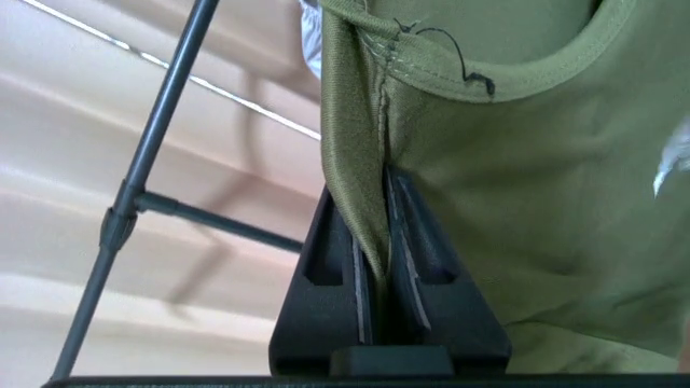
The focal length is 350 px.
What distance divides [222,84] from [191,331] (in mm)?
531

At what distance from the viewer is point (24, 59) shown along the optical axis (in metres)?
0.52

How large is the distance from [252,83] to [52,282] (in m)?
0.49

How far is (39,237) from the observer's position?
1.938 feet

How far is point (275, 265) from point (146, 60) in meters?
0.48

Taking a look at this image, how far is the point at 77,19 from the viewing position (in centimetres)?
51.0

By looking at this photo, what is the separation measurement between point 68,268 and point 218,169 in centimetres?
30.9

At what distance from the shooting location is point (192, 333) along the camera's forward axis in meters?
0.77

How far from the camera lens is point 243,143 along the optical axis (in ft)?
2.23

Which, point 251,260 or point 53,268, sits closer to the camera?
point 53,268

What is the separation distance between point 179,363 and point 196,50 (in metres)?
0.67

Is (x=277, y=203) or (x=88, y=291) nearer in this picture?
(x=88, y=291)

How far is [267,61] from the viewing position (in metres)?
0.65

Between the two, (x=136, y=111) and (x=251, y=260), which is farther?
(x=251, y=260)

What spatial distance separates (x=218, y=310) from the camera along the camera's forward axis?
749mm

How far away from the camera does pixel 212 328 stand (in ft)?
2.55

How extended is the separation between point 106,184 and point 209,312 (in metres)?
0.33

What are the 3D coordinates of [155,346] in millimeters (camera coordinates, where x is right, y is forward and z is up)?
(-397, 744, -327)

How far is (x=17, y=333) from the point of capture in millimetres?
635

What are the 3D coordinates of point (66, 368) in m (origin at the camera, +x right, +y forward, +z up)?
(-0.406, 0.513, -0.258)

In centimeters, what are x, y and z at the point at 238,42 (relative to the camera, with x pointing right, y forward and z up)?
(-18.6, 62.9, 27.0)
